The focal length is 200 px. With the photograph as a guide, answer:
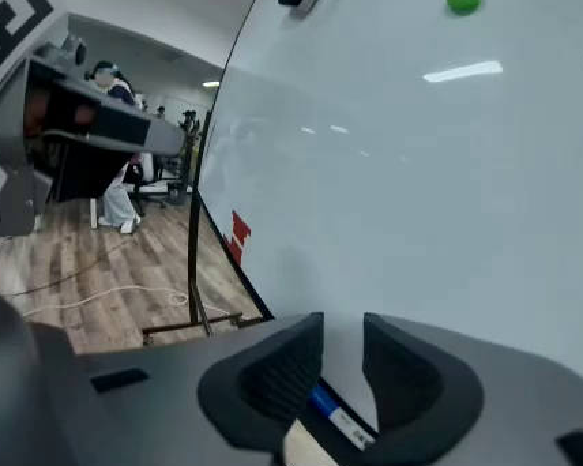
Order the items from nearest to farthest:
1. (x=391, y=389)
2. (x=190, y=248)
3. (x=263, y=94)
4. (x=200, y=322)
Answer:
(x=391, y=389) < (x=263, y=94) < (x=190, y=248) < (x=200, y=322)

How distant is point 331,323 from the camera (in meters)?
0.20

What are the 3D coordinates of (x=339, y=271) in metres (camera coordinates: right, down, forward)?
(0.043, 0.036, 0.185)

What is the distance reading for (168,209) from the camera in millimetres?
2749

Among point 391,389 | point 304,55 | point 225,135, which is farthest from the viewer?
point 225,135

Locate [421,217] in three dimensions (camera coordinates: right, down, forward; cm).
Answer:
(8.6, -0.9, 11.9)

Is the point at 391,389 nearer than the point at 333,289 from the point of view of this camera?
Yes

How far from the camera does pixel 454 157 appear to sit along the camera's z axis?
9.7 centimetres

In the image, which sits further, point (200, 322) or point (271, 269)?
point (200, 322)

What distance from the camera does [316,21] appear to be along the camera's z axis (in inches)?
8.53

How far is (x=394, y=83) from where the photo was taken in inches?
5.06

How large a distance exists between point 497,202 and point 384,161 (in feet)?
0.28

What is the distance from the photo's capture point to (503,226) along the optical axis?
0.08m

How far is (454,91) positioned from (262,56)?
1.449ft

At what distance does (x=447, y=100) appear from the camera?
0.10 metres

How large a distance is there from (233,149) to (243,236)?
209mm

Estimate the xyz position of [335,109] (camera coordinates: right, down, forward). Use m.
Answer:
(0.041, -0.126, 0.185)

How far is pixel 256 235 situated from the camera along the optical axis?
33.4 centimetres

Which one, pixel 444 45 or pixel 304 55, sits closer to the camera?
pixel 444 45

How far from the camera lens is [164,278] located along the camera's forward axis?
155.2 cm

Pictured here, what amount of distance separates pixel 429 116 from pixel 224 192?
460 mm

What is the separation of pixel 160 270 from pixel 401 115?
1.94 metres

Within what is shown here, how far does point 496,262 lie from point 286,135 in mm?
266
